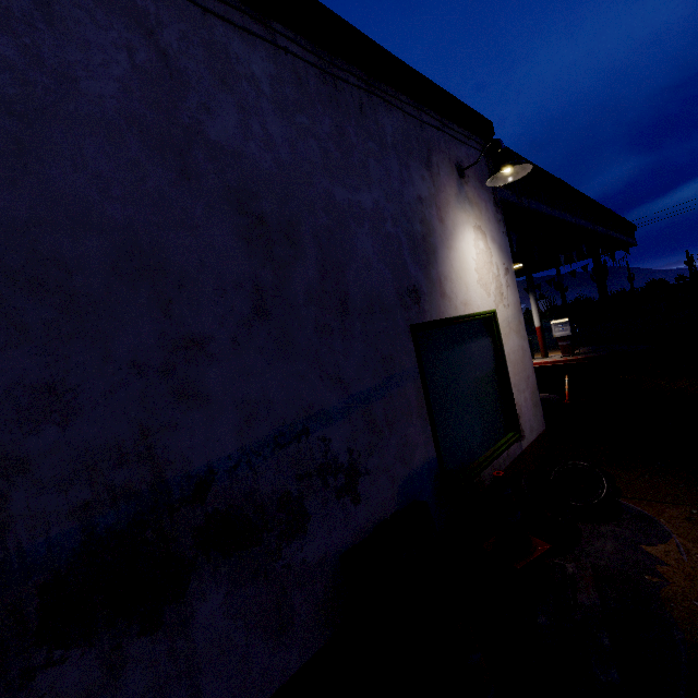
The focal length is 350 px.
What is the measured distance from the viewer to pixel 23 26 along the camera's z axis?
147 centimetres

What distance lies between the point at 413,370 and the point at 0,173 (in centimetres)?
266

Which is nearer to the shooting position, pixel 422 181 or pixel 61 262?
pixel 61 262

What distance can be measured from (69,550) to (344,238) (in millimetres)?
2303

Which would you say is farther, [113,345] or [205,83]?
[205,83]

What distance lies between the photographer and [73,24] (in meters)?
1.60

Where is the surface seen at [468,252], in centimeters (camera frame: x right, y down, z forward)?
(136, -110, 396)

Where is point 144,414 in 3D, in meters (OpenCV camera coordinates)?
(-0.93, 0.30, 1.59)

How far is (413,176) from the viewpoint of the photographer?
3.40 metres

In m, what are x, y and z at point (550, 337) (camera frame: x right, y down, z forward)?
(12.56, -0.71, 21.78)

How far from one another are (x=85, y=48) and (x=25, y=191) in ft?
2.60

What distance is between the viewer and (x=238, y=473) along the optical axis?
1.84 meters

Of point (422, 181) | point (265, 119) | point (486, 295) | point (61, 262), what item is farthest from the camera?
point (486, 295)

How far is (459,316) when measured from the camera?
3.59 meters

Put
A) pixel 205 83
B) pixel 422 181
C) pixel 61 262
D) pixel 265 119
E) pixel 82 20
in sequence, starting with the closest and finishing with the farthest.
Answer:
pixel 61 262 < pixel 82 20 < pixel 205 83 < pixel 265 119 < pixel 422 181

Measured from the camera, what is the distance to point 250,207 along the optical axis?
2105mm

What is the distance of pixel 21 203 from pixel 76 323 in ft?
1.66

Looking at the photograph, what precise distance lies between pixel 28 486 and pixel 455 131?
4.85m

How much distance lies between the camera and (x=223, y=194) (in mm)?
1995

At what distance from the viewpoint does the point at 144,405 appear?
1.59 metres

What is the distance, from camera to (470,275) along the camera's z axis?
3928mm

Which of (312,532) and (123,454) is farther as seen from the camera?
(312,532)

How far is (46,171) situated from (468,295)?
350 centimetres
